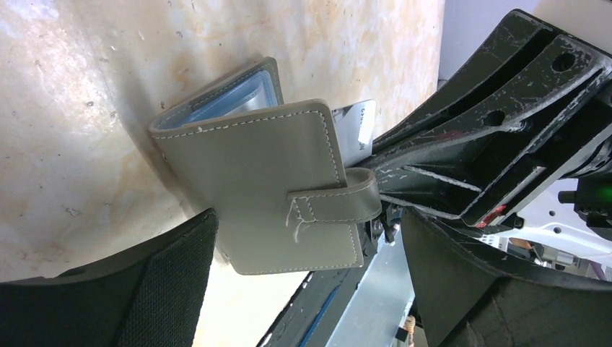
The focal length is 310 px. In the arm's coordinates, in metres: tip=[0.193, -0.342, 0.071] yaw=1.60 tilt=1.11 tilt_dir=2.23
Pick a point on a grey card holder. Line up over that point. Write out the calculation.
Grey card holder: pixel (249, 148)
Spot straight below the gripper: (311, 214)
Error right in the image ≈ -0.027 m
Error up in the image ≈ 0.036 m
Image right, in the arm's axes = (cos(yaw), sin(yaw)) = (cos(1.60), sin(1.60)) = (-0.029, 1.000)
Image up, in the arm's axes = (-sin(yaw), cos(yaw)) = (-1.000, -0.029)
Move = error right × image right + error up × image up = -0.027 × (-0.029, 1.000) + 0.036 × (-1.000, -0.029) = (-0.035, -0.028) m
New position = tip + move = (0.193, -0.342) + (-0.035, -0.028) = (0.158, -0.370) m
Distance to move = √((-0.035)² + (-0.028)²) = 0.045 m
Already lined up (within 0.02 m)? 0.045 ≥ 0.02, so no
